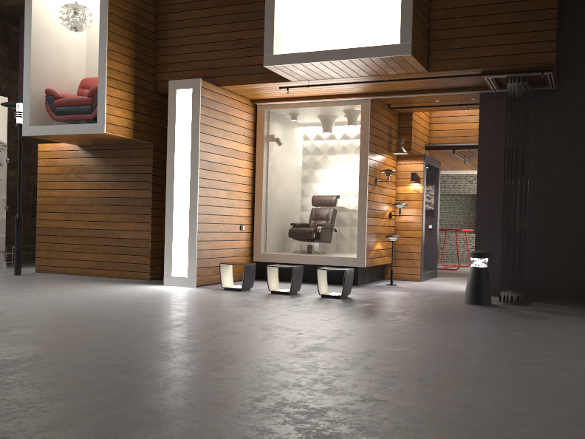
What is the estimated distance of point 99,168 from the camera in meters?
11.0

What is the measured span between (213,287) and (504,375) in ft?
20.0

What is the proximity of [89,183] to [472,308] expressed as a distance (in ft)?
21.9

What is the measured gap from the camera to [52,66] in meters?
10.6

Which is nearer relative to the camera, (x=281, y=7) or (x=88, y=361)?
(x=88, y=361)

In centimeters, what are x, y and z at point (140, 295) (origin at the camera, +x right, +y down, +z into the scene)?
(-196, 98, 847)

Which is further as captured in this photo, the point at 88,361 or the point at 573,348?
the point at 573,348

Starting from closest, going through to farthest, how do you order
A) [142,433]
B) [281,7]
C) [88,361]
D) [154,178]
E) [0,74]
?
[142,433]
[88,361]
[281,7]
[154,178]
[0,74]

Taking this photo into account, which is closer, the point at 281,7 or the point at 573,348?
the point at 573,348

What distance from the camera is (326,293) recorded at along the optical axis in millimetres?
8947

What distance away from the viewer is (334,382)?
4.00 metres

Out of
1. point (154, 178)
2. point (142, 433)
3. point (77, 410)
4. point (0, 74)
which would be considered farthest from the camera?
point (0, 74)

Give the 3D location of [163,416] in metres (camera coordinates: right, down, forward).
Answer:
(-0.63, 0.97, 3.21)

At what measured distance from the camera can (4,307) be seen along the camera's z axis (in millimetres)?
6950

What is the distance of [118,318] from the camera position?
643 centimetres

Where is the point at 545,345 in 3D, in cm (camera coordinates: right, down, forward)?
(215, 107, 550)

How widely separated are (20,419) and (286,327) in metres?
3.28

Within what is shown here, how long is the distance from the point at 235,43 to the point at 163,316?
502 cm

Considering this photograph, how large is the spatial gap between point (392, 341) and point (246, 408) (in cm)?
237

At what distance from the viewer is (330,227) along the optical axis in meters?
11.7

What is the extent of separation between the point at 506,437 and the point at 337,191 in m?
9.56

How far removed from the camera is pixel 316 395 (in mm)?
3688

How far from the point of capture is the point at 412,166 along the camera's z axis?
11896 millimetres
